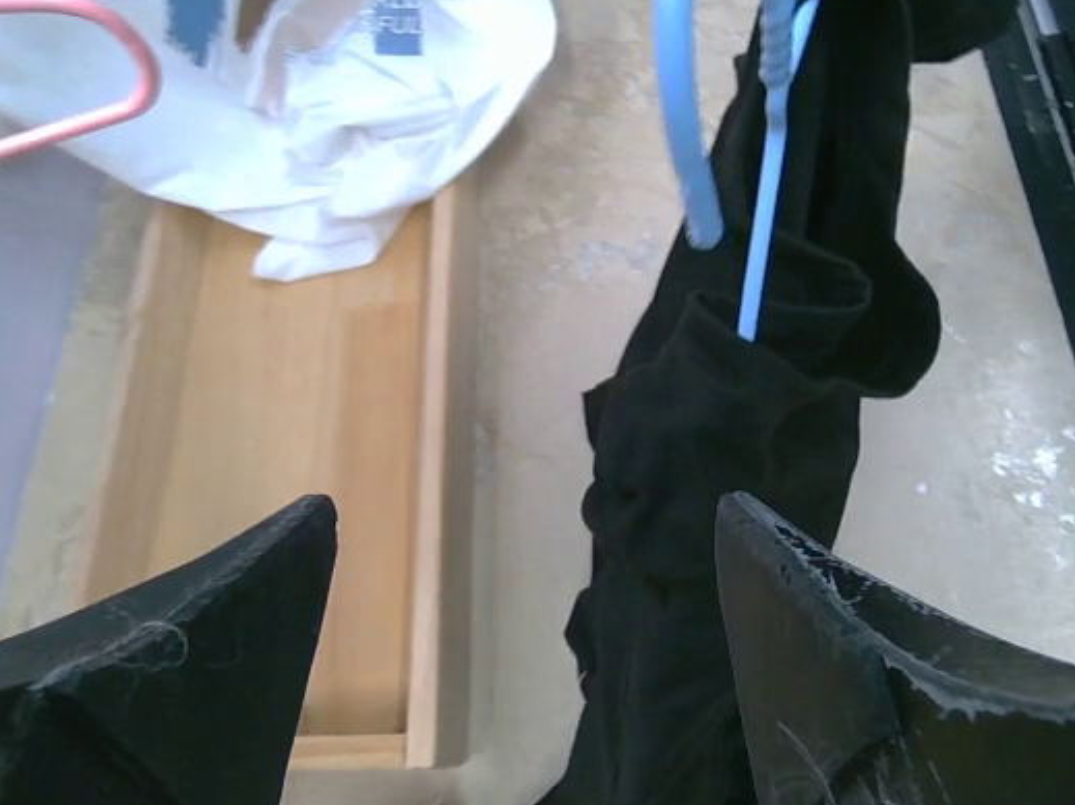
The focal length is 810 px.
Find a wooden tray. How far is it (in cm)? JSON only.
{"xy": [266, 394], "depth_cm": 55.9}
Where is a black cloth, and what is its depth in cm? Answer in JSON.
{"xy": [705, 414], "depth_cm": 19.7}
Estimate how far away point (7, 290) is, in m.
0.584
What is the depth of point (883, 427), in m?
0.471
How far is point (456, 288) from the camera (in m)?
0.520
